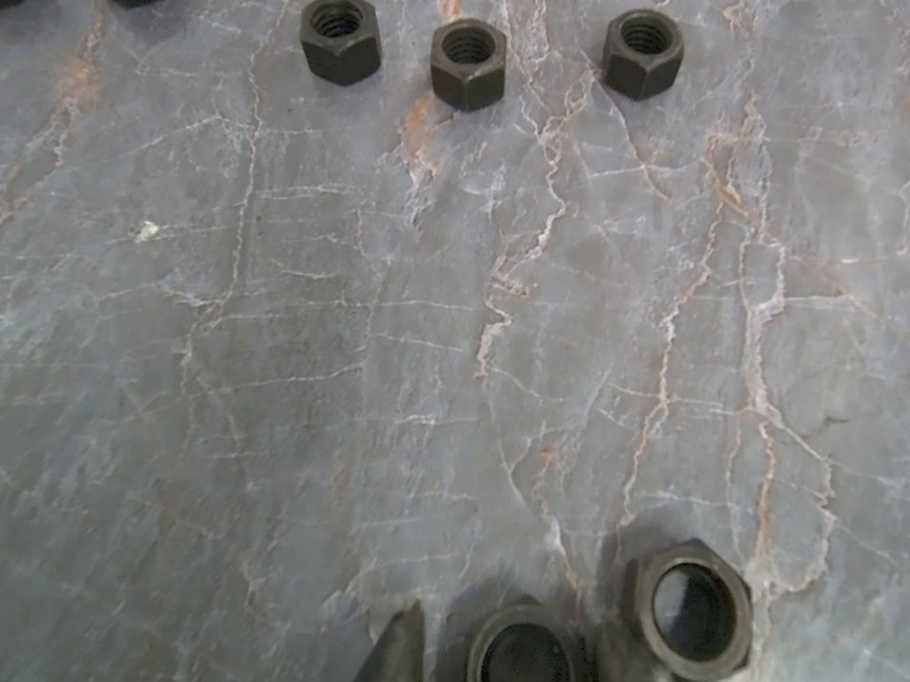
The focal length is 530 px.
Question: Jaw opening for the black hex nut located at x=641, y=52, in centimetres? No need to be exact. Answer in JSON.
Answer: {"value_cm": 2}

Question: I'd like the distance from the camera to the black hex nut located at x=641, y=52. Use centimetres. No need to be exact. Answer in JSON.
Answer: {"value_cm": 16}

